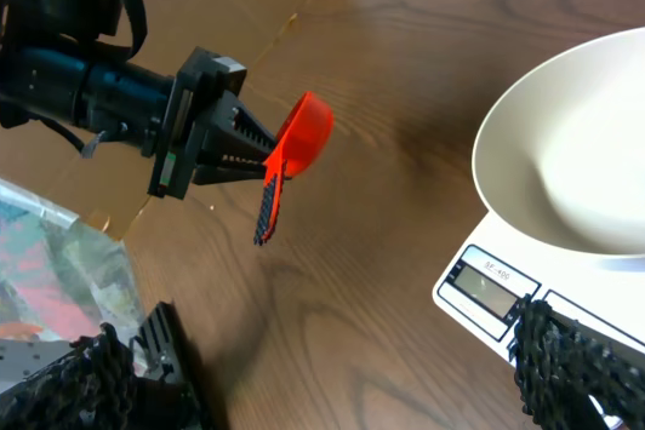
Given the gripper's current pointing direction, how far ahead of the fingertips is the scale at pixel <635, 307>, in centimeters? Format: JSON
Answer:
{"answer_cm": 13.4}
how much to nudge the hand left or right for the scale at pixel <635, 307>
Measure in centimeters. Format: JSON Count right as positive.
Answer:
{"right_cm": 21.2}
